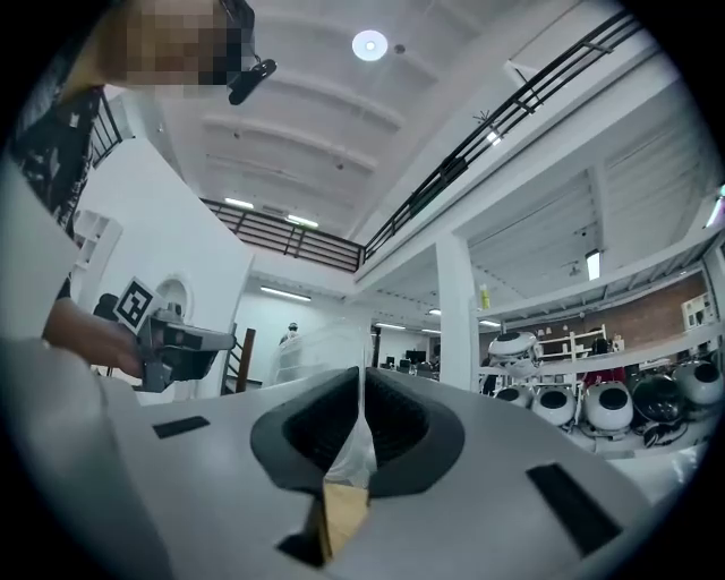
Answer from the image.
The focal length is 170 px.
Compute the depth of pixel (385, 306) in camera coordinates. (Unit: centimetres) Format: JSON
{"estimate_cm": 510.7}
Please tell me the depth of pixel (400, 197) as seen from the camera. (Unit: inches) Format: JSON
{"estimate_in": 224.3}
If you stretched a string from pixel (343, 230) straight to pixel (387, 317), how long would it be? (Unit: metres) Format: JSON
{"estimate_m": 4.176}
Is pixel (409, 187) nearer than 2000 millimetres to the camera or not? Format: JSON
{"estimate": false}
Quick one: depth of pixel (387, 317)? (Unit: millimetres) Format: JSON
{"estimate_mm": 6309}
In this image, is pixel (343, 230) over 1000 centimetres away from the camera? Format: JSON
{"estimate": false}
